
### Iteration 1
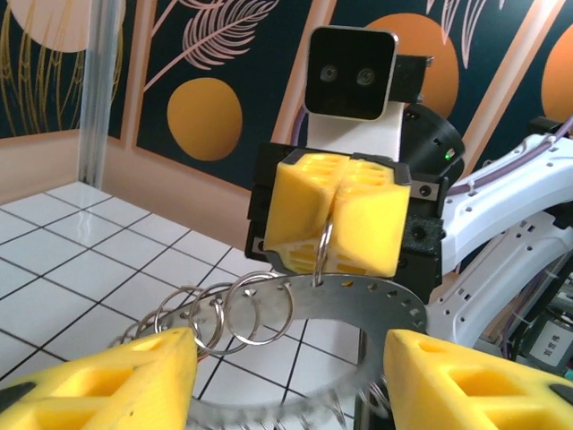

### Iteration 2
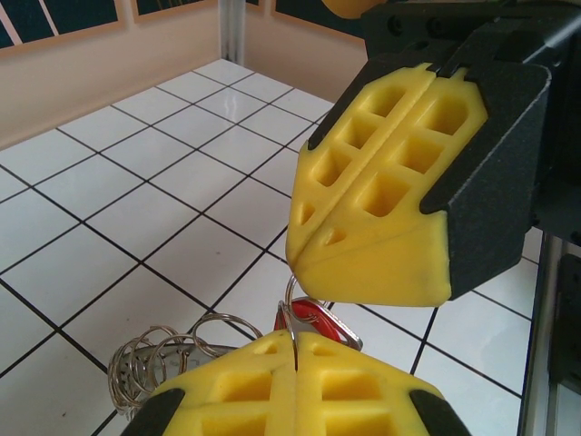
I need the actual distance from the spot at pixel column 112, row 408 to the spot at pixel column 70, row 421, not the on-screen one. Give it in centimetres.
3.1 cm.
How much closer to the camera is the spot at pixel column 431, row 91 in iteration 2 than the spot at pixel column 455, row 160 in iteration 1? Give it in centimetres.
15.7 cm.
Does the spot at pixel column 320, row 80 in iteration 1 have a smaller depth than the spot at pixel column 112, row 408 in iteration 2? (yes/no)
Yes.
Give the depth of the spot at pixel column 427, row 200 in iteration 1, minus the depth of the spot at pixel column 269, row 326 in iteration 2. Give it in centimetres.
-17.4 cm.
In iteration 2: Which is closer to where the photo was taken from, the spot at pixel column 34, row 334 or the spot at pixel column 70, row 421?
The spot at pixel column 70, row 421.
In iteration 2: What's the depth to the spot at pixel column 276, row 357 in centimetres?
7.6 cm.
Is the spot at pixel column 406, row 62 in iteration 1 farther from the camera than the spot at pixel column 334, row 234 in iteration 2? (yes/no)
Yes.
